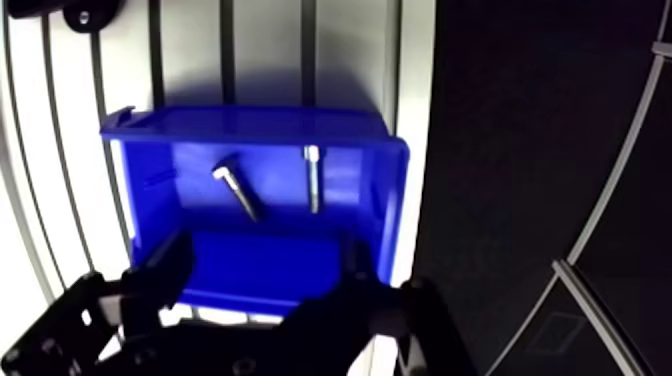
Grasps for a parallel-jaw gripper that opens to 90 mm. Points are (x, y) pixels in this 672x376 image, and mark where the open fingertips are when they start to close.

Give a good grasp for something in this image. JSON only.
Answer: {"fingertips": [[250, 153], [277, 90]]}

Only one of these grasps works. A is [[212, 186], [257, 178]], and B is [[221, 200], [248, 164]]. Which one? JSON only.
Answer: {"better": "A", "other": "slips"}

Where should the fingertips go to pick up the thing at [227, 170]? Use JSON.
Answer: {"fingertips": [[199, 188], [271, 177]]}

